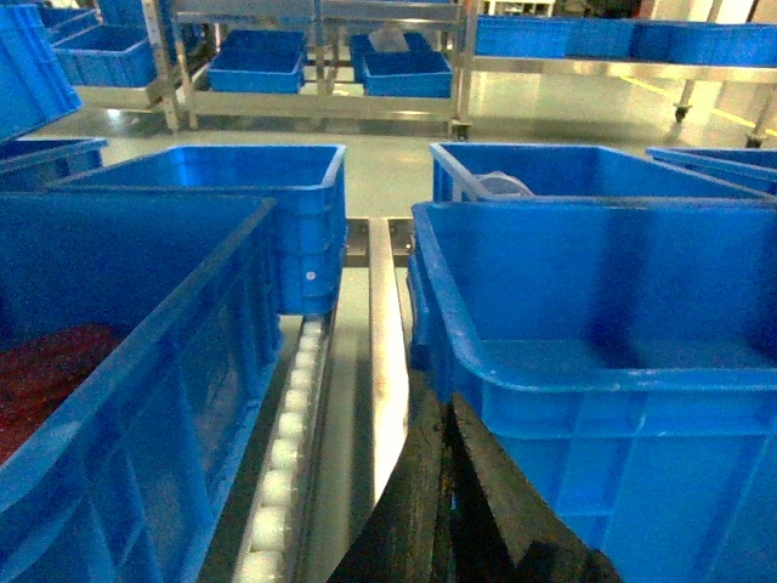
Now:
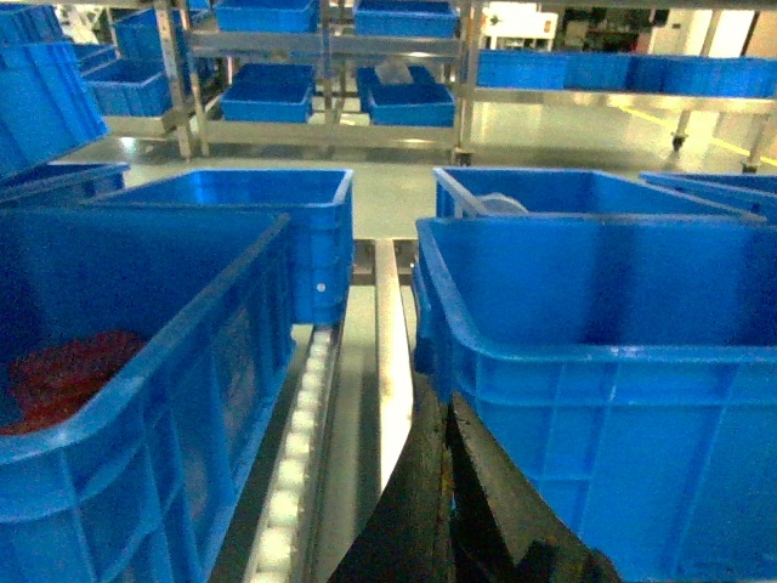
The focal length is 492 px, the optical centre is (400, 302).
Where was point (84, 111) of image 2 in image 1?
[53, 81]
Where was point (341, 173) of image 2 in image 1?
[333, 149]
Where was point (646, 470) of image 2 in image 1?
[673, 503]
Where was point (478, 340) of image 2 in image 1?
[485, 363]
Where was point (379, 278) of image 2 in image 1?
[373, 263]
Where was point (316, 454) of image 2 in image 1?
[305, 463]
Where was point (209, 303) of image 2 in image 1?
[174, 313]
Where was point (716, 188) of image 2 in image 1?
[729, 166]
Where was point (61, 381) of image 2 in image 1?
[26, 387]
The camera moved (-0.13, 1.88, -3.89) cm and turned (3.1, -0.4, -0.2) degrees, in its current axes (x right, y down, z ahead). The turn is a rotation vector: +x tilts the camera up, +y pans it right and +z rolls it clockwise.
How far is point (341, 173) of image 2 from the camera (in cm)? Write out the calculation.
Match in image 1: (333, 149)
Lens distortion: small
With the camera's turn undone = (333, 149) rotated by (-3.1, 0.4, 0.2) degrees = (338, 178)
Shift in y = 178 - 173 = 5 px, too small to triangulate
Depth ≈ 95.3 cm
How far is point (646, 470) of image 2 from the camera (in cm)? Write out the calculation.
Match in image 1: (673, 503)
Lens distortion: small
With the camera's turn undone = (673, 503) rotated by (-3.1, 0.4, 0.2) degrees = (683, 537)
Shift in y = 537 - 470 = 67 px
Pixels from centre = 537 - 302 = 235 px
Depth = (focal length · move down - pixels from centre · move ahead) / shift = (492 · 1.88 - 235 · (-3.89)) / 67 = (924.96 - (-914.15)) / 67 = 1839.11 / 67 = 27.4 cm
